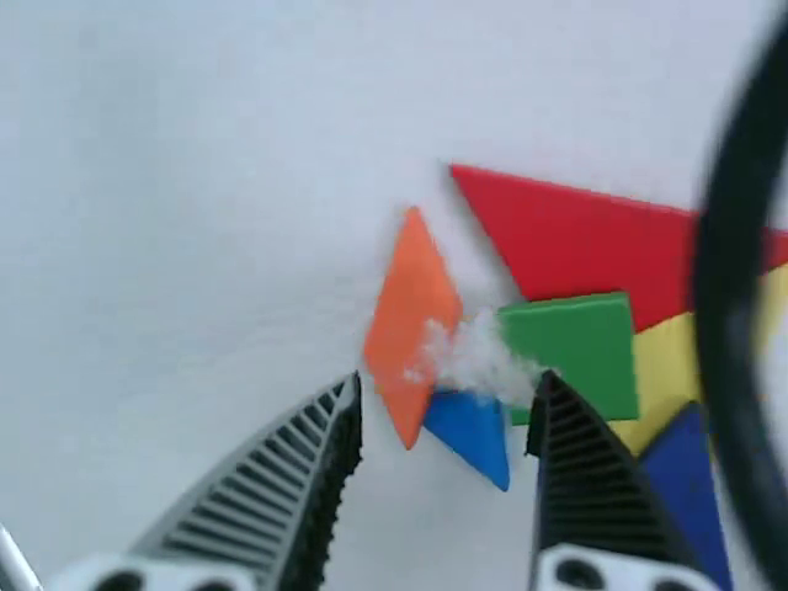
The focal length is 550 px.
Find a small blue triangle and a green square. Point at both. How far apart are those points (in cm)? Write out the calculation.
Small blue triangle: at (474, 434), depth ≈ 18.1 cm
Green square: at (579, 351), depth ≈ 15.5 cm
Gap across the image ≈ 3.9 cm
Depth gap = 18.1 − 15.5 = 2.6 cm
Straight-line distance = √(gap across the image² + depth gap²) = √(3.9² + 2.6²) = 4.7 cm
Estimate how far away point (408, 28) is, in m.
0.158
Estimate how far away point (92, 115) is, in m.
0.197
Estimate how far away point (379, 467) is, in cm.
20.6
